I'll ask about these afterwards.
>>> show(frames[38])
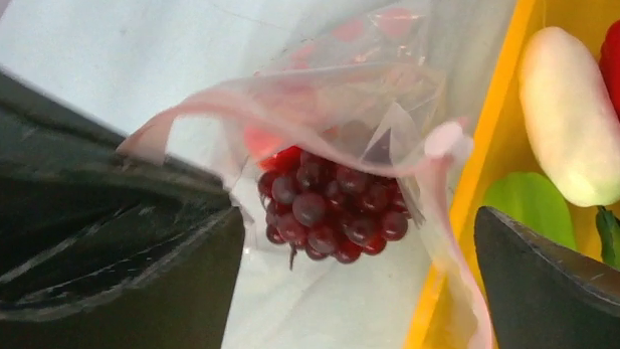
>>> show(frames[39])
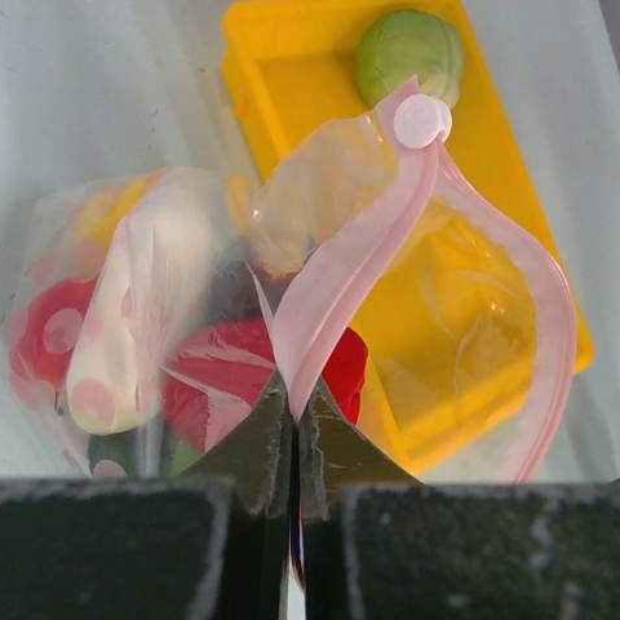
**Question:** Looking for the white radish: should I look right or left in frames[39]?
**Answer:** left

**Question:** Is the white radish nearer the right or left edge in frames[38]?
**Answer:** right

